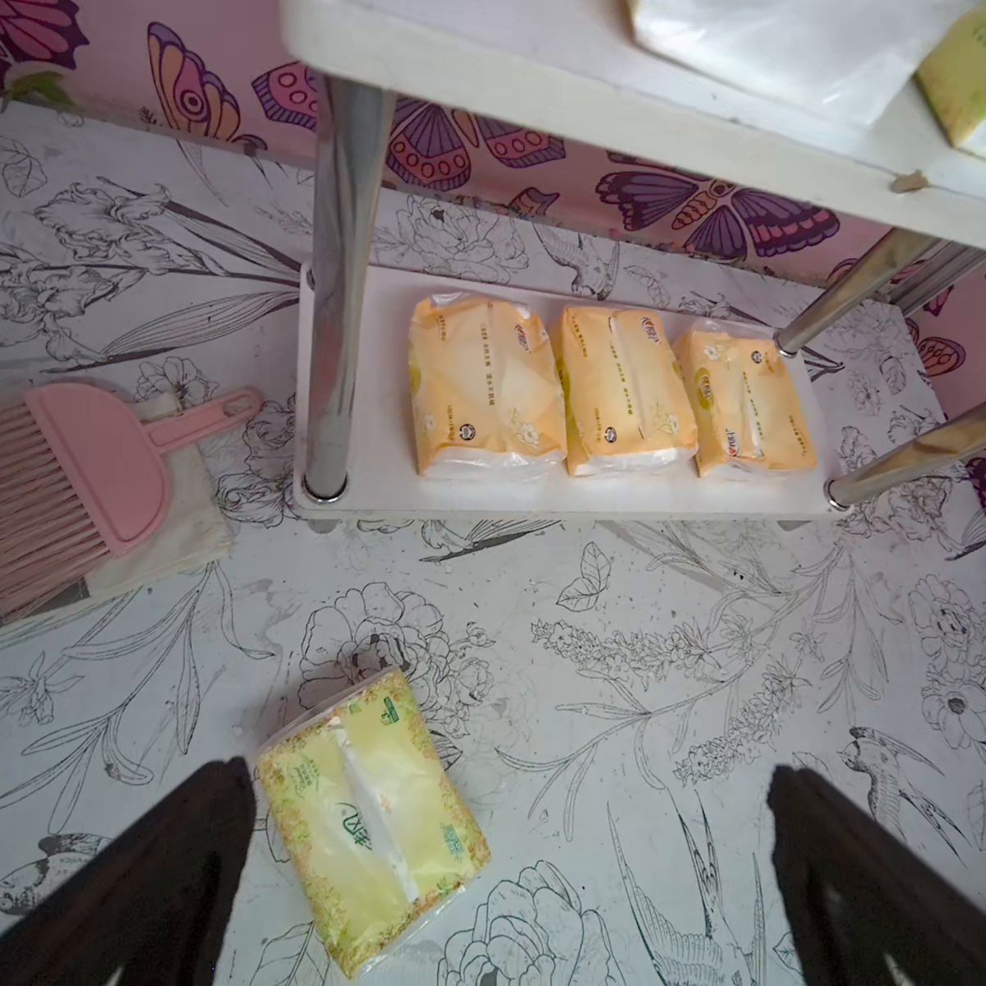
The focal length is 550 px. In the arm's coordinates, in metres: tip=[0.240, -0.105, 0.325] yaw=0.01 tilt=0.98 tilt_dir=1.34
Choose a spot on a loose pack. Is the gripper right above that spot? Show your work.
Loose pack: pixel (373, 812)
Spot straight below the gripper: (360, 786)
Gap right in the picture ≈ 0.009 m
Gap up in the picture ≈ -0.012 m
Picture right, in the arm's axes = (cos(yaw), sin(yaw)) = (cos(0.01), sin(0.01)) = (1.000, 0.010)
Picture up, in the arm's axes = (-sin(yaw), cos(yaw)) = (-0.010, 1.000)
Move = gap right · picture right + gap up · picture up = 0.009 · (1.000, 0.010) + (-0.012) · (-0.010, 1.000) = (0.009, -0.012) m
Goal = tip + move = (0.240, -0.105) + (0.009, -0.012) = (0.249, -0.117) m
Distance to move = √(0.009² + (-0.012)²) = 0.015 m
Lined up (within 0.02 m)? 0.015 < 0.02, so yes
